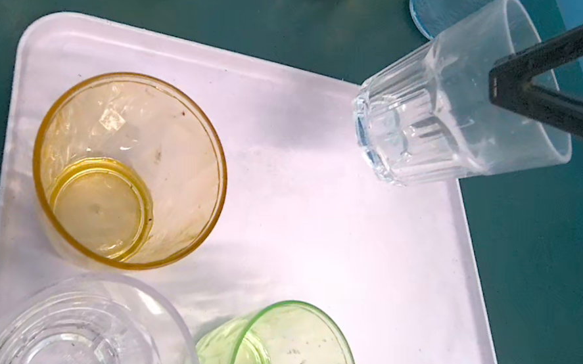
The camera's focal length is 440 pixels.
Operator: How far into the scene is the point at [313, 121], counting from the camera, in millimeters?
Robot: 364mm
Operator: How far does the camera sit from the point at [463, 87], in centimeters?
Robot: 22.1cm
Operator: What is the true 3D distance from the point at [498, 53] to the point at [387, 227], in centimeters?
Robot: 19.4cm
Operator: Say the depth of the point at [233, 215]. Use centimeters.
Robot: 30.2cm
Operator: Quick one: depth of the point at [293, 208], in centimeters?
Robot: 33.1cm
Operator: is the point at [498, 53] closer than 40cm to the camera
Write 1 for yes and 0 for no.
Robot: 1
